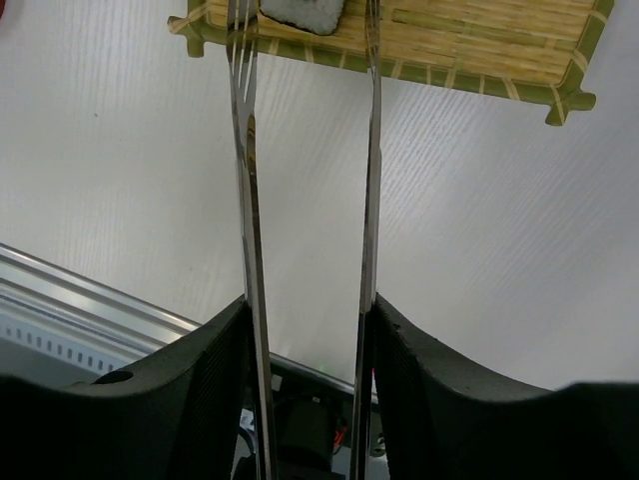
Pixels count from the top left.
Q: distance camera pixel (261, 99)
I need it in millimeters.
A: That's 245 millimeters.
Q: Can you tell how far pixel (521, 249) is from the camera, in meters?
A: It's 0.277 meters away.
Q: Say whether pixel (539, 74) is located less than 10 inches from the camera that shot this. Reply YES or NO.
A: YES
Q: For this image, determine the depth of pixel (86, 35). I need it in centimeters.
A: Roughly 24.0 centimeters from the viewpoint.
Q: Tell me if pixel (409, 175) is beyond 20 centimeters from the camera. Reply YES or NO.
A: YES
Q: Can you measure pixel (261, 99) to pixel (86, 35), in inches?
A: About 4.5 inches apart.
